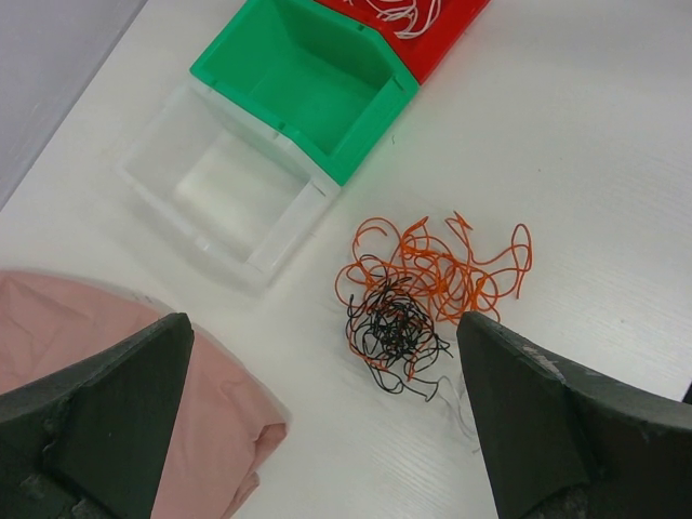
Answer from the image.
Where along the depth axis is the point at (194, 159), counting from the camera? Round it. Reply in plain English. From the lens, the point at (194, 159) is about 50 cm away.
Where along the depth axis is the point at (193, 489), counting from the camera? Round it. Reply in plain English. From the lens, the point at (193, 489) is about 39 cm away.
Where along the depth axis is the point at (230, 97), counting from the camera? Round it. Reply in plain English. From the lens, the point at (230, 97) is about 42 cm away.
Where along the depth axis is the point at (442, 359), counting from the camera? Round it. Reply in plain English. From the lens, the point at (442, 359) is about 40 cm away.
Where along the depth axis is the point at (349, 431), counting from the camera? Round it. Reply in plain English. From the lens, the point at (349, 431) is about 40 cm away.
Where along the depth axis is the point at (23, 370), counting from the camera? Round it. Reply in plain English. From the lens, the point at (23, 370) is about 47 cm away.
